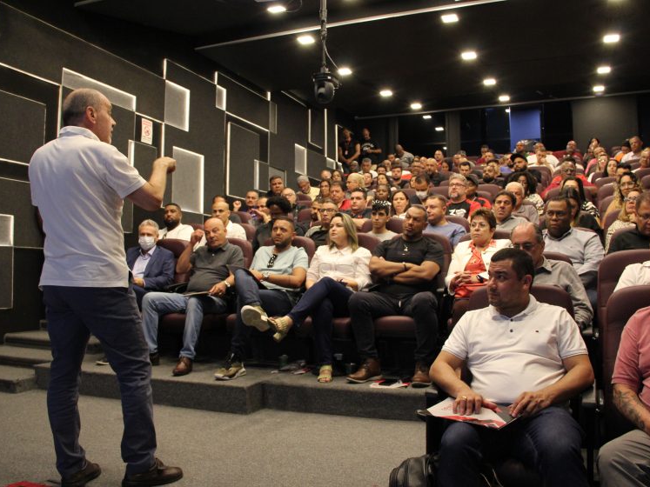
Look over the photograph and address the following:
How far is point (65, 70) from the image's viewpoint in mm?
4960

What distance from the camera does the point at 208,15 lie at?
593cm

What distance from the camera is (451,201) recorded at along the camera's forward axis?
5.08m

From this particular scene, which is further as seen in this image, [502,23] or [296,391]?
[502,23]

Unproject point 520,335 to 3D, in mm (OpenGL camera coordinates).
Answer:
(629, -295, -1879)

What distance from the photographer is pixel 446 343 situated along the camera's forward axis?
198 centimetres

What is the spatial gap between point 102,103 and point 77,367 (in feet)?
2.91

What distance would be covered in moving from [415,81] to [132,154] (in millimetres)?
5071

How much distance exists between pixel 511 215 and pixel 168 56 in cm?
414

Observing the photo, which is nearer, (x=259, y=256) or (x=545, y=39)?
(x=259, y=256)

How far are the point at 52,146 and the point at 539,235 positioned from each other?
2033 mm

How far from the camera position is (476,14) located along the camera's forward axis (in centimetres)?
601

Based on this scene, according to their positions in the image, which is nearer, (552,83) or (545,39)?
(545,39)

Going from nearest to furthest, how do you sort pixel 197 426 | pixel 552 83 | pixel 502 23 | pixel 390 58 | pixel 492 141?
1. pixel 197 426
2. pixel 502 23
3. pixel 390 58
4. pixel 552 83
5. pixel 492 141

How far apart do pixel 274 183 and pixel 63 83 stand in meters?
2.59

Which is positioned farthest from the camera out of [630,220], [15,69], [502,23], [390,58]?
[390,58]

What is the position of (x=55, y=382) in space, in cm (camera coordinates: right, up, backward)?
(-87, -45, -188)

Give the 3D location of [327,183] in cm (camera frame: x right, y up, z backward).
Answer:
(3, 68, -655)

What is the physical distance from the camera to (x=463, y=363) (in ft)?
6.43

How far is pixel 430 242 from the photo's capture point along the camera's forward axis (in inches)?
133

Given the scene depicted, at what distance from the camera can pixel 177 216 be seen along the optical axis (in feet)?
15.9

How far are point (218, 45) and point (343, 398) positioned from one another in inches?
194

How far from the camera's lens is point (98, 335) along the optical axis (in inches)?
72.1
